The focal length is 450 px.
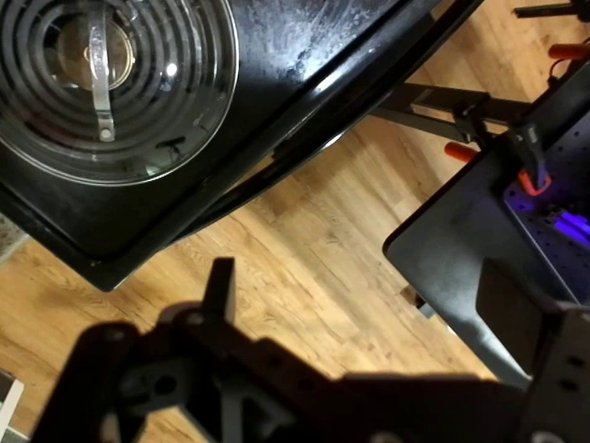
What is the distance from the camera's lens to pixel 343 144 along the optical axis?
144.8 centimetres

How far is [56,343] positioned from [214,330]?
1531mm

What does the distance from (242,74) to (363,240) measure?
4.065ft

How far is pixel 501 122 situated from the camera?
547 millimetres

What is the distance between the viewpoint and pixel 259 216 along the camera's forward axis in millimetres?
1451

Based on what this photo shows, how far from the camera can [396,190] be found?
1579 mm

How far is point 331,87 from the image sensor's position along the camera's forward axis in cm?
45.9

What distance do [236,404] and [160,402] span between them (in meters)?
0.029

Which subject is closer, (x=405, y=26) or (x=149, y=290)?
(x=405, y=26)

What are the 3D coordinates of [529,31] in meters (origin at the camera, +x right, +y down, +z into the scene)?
(0.769, -0.627, 1.533)

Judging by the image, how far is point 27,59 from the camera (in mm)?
380

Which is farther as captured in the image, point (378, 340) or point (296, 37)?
point (378, 340)

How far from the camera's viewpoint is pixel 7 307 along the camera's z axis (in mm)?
1321

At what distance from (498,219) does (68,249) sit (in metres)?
0.507

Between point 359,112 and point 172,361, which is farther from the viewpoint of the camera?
point 359,112

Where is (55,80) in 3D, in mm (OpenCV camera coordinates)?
(-213, -125, 390)

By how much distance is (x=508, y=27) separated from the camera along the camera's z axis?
151.0 cm
